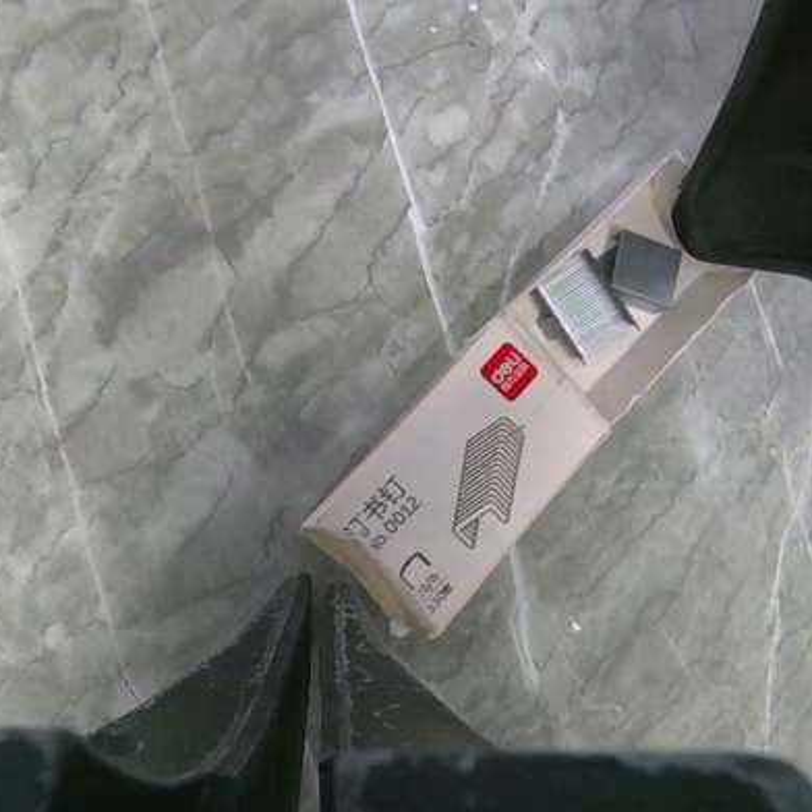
Prompt: State whether the small white box near x=440, y=502 appears left or right of the gripper.
(1) right
(2) left
Response: (1)

Prompt: How far in the gripper's pointing direction does the small white box near x=440, y=502 lie beyond the fingertips, in cm? No need to be exact.
Response: 1 centimetre

